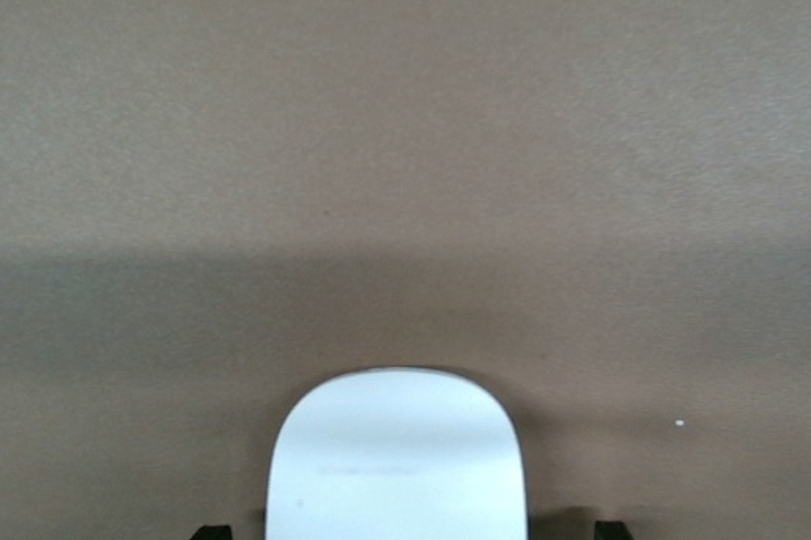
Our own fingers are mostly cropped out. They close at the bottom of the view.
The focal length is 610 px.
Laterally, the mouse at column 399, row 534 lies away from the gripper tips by 0.2 cm left.
